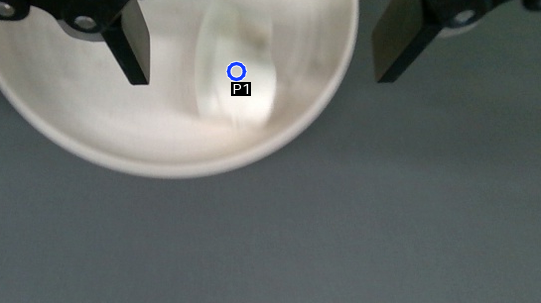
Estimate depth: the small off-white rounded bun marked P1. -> roughly 208 mm
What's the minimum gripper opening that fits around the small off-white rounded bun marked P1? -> roughly 43 mm
